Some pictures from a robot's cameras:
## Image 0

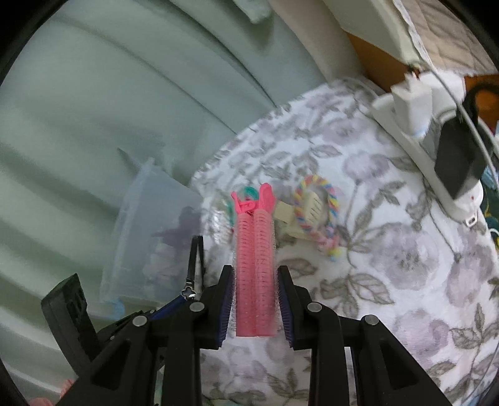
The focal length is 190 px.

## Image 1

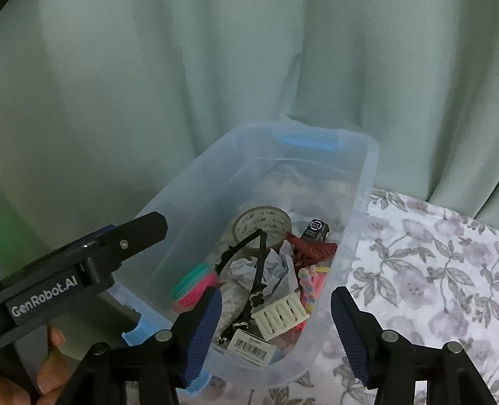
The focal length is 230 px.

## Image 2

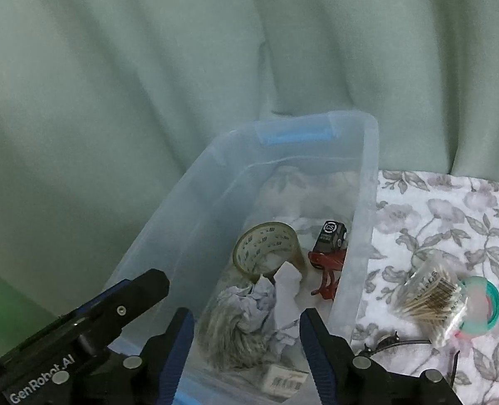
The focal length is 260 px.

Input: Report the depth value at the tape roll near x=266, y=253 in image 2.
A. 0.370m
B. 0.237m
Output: A.
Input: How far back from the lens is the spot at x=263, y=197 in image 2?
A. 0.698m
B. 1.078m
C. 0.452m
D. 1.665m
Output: C.
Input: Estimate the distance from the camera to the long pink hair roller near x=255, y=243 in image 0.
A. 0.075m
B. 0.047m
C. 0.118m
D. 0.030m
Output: C.
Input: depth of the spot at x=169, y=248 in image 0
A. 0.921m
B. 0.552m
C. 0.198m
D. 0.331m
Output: D.
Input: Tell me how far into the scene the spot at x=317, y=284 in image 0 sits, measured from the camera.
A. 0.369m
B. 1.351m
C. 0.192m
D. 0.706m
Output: C.
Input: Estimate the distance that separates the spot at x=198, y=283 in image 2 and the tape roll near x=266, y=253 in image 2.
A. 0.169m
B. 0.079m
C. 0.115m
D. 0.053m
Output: C.
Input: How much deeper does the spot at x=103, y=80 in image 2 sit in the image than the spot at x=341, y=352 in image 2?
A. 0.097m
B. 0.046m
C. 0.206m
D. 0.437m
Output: C.
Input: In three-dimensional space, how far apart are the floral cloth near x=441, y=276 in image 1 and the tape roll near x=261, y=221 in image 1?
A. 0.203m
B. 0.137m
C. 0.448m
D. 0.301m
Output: D.
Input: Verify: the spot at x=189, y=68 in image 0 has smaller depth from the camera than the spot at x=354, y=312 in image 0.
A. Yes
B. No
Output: B.
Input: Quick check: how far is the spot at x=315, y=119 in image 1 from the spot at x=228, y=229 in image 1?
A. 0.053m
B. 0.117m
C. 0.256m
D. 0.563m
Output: C.
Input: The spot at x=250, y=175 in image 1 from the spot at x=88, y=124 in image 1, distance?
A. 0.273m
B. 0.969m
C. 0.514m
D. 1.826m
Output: A.
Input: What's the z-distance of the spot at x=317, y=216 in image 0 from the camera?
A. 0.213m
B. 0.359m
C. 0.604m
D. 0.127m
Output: A.
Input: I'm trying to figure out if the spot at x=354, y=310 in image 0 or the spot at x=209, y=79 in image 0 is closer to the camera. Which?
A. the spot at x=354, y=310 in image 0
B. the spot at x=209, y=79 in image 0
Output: A.
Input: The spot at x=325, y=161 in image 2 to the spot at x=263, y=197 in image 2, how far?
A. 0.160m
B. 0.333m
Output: A.
